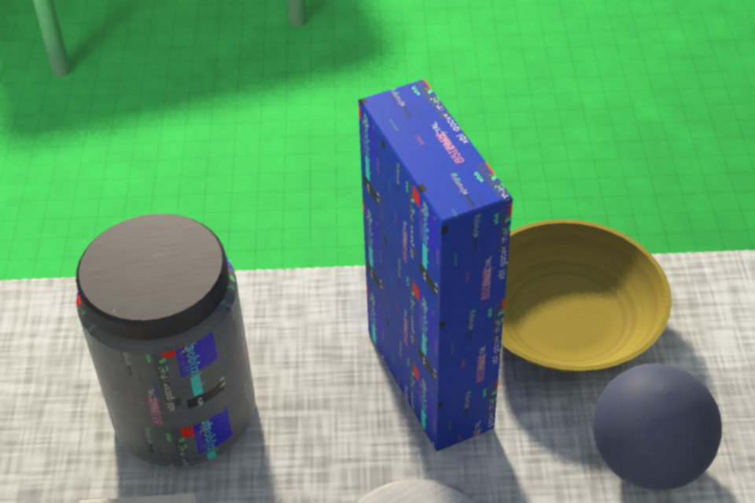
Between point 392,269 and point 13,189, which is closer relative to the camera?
point 392,269

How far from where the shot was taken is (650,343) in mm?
710

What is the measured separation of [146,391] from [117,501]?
0.058m

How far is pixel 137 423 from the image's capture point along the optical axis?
663 millimetres

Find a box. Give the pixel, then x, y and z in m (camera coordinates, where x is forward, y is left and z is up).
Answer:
(433, 260), at (0.590, -0.026, -0.004)

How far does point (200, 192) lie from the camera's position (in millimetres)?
1766

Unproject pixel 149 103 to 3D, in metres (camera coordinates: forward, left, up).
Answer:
(1.897, 0.343, 0.223)

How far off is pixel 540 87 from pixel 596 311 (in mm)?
1184

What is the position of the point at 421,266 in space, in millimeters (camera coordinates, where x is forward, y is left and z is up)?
(611, -21, -7)

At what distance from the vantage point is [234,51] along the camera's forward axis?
197.6 cm

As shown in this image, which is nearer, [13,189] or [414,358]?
[414,358]

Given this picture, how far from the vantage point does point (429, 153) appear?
591 millimetres

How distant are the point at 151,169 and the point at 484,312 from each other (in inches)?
48.95

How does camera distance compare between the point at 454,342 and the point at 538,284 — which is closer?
the point at 454,342

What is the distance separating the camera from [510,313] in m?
0.757

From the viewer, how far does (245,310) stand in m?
0.770

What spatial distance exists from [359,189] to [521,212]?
0.228 metres

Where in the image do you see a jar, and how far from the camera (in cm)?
[167, 338], 61.5 cm

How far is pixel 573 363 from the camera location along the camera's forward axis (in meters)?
0.729
